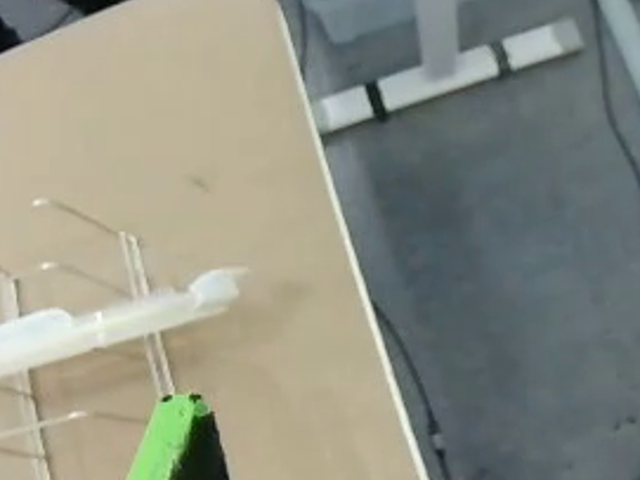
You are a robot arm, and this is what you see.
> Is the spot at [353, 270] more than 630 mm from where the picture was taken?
no
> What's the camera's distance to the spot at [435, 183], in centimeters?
140.6 cm
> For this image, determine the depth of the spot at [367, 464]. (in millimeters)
454 mm
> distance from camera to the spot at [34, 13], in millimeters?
1639 mm
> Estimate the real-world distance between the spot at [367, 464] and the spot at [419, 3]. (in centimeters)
87.7 cm
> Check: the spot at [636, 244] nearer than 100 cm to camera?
no
